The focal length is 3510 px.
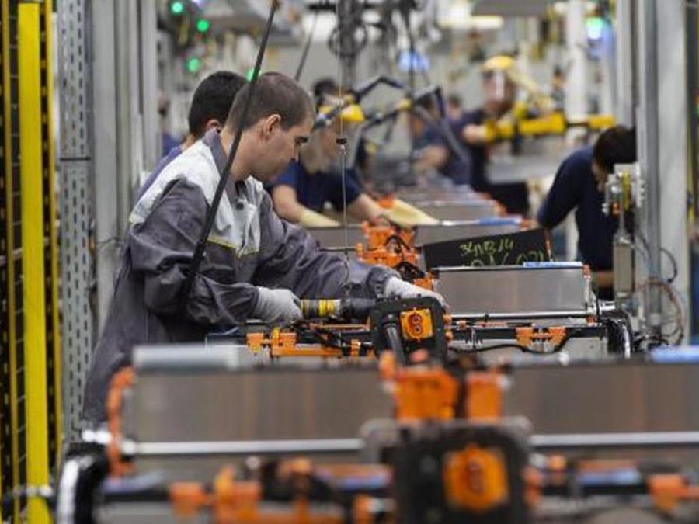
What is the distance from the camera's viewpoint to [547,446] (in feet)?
19.4

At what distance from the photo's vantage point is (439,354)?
8.55 m

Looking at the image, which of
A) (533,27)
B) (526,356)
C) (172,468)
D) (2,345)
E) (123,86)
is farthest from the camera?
(533,27)

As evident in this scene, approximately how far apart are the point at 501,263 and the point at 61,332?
2.78m

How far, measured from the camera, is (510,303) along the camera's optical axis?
10.3 m

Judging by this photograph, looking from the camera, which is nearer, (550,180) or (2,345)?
(2,345)

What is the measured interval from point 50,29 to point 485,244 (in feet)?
6.96

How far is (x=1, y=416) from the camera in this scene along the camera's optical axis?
11.7 metres

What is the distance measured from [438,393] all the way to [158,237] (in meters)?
3.91

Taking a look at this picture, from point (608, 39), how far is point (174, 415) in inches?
764

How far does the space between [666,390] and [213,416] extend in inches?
30.2

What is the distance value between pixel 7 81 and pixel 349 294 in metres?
2.00

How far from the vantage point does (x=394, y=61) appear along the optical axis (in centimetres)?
2738

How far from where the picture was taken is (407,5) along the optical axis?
23107mm

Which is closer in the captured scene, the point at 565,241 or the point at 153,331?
the point at 153,331

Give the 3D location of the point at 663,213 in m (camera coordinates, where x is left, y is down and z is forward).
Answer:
(-1.38, -0.22, 15.42)

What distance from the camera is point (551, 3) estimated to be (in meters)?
22.0

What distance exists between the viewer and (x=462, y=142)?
30.1 metres

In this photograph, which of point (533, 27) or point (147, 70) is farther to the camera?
point (533, 27)

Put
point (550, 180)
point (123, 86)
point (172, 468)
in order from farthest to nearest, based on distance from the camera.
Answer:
point (550, 180) > point (123, 86) > point (172, 468)

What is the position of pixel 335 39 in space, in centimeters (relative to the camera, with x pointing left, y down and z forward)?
(8, -137, 2148)

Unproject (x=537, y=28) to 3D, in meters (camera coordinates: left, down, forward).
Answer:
(-1.98, -2.46, 36.95)

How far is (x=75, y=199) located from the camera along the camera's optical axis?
45.3ft
